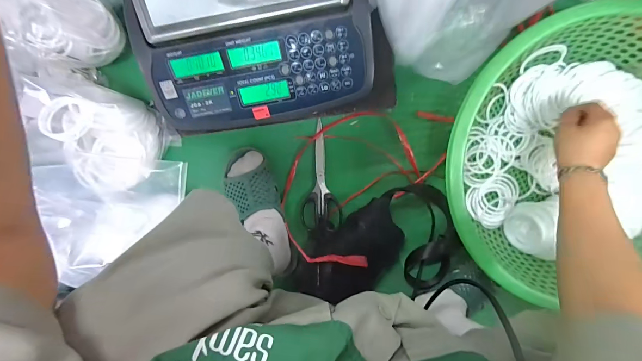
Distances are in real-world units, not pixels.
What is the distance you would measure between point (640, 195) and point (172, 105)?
0.768 m

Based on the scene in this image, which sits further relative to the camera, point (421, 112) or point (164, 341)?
point (421, 112)

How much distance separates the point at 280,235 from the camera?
0.512m

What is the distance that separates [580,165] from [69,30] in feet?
2.395

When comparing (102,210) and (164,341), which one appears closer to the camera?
(164,341)

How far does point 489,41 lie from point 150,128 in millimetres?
590

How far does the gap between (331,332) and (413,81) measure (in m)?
0.465

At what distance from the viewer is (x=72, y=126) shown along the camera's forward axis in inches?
18.26

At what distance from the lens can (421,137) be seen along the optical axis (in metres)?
0.562

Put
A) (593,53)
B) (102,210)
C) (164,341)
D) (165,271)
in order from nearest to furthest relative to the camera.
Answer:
(164,341), (165,271), (102,210), (593,53)

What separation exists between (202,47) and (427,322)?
17.96 inches

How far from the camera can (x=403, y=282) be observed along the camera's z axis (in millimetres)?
590

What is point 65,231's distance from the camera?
0.377 metres

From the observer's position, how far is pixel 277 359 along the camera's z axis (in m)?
0.188

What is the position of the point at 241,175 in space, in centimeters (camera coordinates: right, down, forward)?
(-13.9, -0.9, 54.2)

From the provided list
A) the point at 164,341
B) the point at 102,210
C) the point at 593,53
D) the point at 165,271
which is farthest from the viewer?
the point at 593,53

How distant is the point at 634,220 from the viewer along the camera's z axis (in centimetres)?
51.2

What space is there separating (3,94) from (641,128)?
0.768 m

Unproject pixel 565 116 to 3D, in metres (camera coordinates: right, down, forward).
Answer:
(0.342, -0.089, 0.433)

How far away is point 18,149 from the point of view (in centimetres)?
20.8

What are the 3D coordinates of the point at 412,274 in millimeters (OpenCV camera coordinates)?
(174, 180, 589)

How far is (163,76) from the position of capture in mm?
456

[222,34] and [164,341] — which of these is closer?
[164,341]
